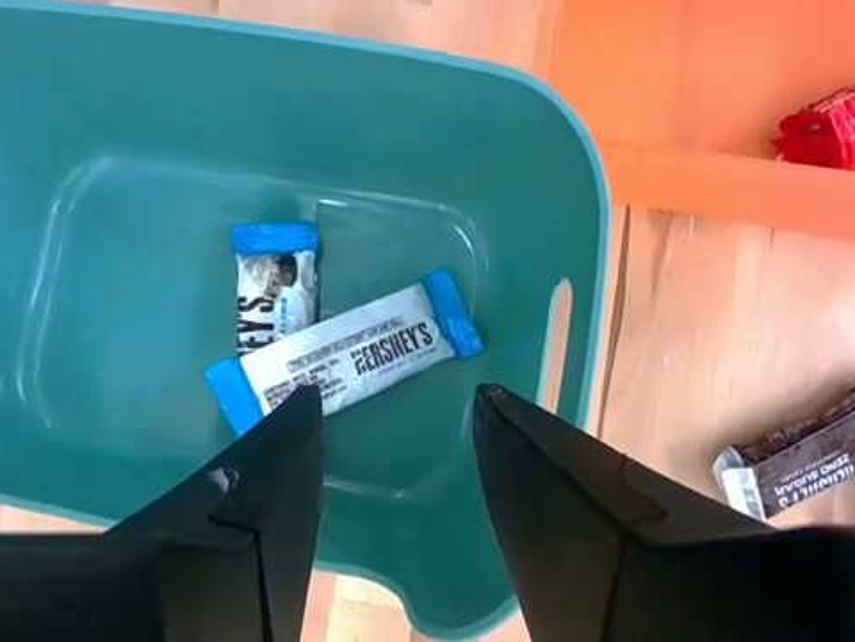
In a selfie-style mirrored version of this photo, is the dark brown candy bar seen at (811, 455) on the right side?
No

Suppose the wrist-camera picture is spun 180 degrees. Of the red candy seen at (834, 134) or the dark brown candy bar, which ends up closer to the image's top?
The dark brown candy bar

Which direction in the camera image, left or right, would you advise sending the gripper so it ends up farther from the dark brown candy bar?
Left

